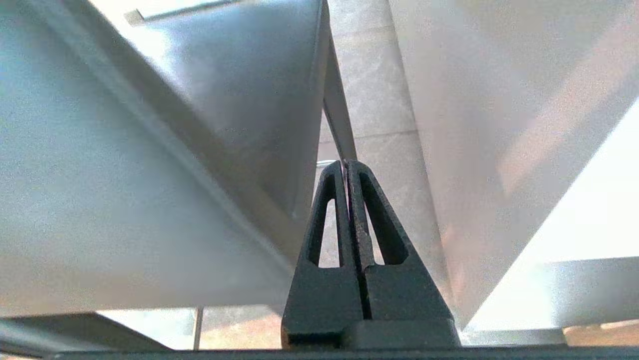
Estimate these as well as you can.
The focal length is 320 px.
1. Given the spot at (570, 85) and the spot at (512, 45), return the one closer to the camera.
The spot at (570, 85)
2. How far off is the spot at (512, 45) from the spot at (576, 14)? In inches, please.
Around 3.0 inches
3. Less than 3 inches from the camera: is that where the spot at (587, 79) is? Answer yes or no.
No
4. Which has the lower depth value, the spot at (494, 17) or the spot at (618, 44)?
The spot at (618, 44)
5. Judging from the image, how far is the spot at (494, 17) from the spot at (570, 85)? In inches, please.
Around 4.6 inches
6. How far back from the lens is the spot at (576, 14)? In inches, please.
Around 6.4 inches
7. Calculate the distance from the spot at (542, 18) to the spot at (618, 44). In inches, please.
Around 2.6 inches
